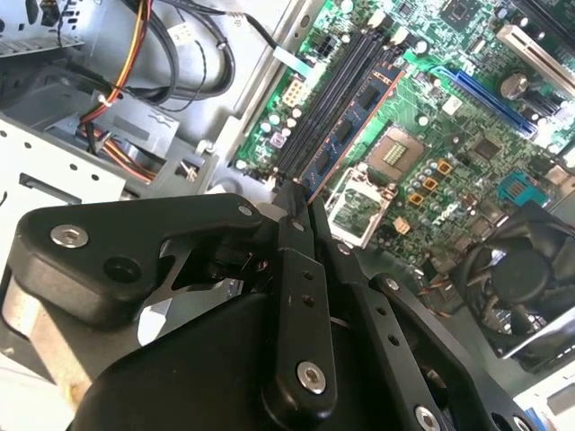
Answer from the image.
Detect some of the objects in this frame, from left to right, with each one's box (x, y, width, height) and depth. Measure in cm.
1. orange wire: [81, 0, 70, 124]; 22.3 cm
2. black cable: [84, 121, 13, 34]; 25.0 cm
3. green motherboard: [234, 0, 341, 273]; 30.2 cm
4. black RAM slot: [278, 30, 107, 148]; 26.8 cm
5. blue expansion slot: [431, 66, 107, 71]; 27.3 cm
6. black cooling fan: [454, 202, 121, 171]; 26.0 cm
7. blue expansion slot: [497, 171, 52, 36]; 31.0 cm
8. white expansion slot: [497, 24, 78, 73]; 25.3 cm

